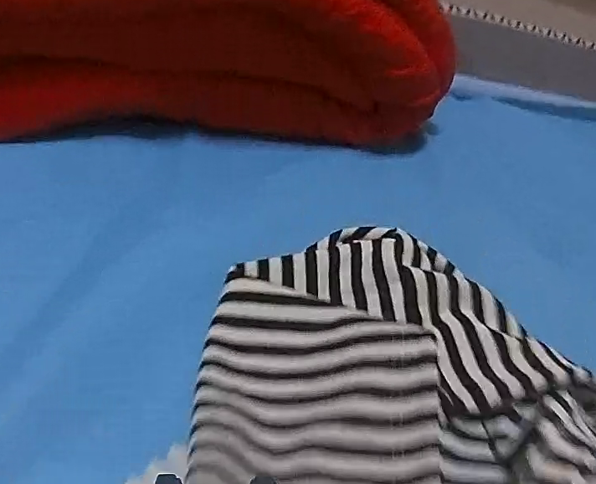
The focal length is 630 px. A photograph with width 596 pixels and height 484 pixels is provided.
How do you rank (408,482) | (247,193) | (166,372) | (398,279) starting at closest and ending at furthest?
(408,482), (166,372), (398,279), (247,193)

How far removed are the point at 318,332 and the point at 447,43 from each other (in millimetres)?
311

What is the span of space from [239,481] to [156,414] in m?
0.063

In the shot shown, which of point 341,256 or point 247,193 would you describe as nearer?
point 341,256

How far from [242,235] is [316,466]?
19.3 cm

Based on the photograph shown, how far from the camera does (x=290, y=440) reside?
11.88 inches

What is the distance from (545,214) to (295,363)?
0.321m

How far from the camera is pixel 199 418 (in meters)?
0.310

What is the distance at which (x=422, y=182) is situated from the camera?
0.539 meters

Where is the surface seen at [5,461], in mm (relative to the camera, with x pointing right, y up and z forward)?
(-145, -107, 271)

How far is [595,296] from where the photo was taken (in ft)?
1.517

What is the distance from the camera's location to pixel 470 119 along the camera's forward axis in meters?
0.665

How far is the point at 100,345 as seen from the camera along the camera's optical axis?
1.117ft

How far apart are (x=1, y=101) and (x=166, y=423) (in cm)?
31.5

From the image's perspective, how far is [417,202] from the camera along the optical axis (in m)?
0.514

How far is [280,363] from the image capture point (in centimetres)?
33.7

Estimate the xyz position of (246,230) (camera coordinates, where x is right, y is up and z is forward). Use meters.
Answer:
(-0.037, 0.008, 0.444)

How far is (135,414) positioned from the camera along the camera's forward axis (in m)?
0.309

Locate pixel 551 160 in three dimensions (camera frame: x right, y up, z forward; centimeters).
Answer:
(27.3, 9.4, 63.0)

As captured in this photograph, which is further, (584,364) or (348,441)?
(584,364)

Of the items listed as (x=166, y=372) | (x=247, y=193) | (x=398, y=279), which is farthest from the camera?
(x=247, y=193)

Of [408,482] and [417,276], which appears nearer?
[408,482]

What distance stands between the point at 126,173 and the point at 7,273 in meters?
0.137
